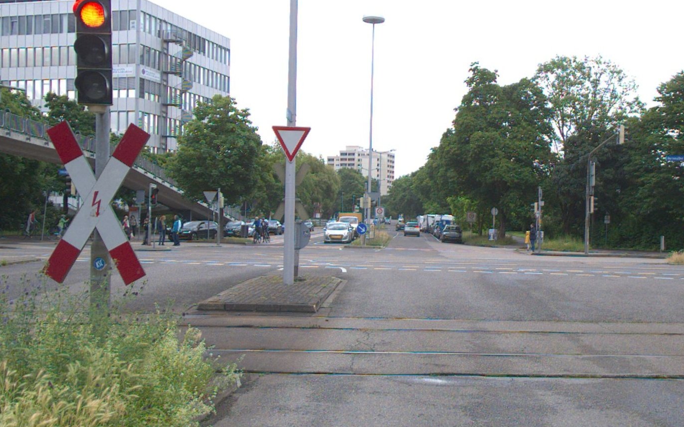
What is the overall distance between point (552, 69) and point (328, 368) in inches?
2539

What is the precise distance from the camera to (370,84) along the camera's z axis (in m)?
52.9

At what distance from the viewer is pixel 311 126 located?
1732 cm

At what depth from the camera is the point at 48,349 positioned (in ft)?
19.5

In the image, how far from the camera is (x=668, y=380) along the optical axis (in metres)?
7.88

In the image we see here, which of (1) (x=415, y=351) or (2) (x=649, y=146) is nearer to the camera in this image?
(1) (x=415, y=351)

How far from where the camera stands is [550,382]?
25.2 ft

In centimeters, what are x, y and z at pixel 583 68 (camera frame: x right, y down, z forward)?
(2009, -1152, 6590)

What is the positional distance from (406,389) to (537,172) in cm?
6533

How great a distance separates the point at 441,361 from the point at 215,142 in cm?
4335

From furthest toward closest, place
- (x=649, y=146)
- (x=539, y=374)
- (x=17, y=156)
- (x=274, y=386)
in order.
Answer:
1. (x=649, y=146)
2. (x=17, y=156)
3. (x=539, y=374)
4. (x=274, y=386)

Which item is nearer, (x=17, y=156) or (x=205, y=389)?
(x=205, y=389)

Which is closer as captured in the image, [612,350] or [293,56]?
[612,350]

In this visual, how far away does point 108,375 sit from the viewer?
550 cm

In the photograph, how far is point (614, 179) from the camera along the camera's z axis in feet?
196

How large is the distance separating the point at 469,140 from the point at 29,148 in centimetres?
3321

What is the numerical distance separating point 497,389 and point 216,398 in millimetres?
2613

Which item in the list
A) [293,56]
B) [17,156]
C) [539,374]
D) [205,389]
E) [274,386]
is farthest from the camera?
[17,156]

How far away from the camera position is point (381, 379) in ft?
25.7

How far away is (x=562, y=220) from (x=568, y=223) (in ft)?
1.80

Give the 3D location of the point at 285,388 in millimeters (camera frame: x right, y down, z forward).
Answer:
(-504, 1515, 7332)

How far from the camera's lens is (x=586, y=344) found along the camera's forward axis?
10.2 m

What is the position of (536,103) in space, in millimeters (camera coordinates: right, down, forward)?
(16008, -8653, 65640)
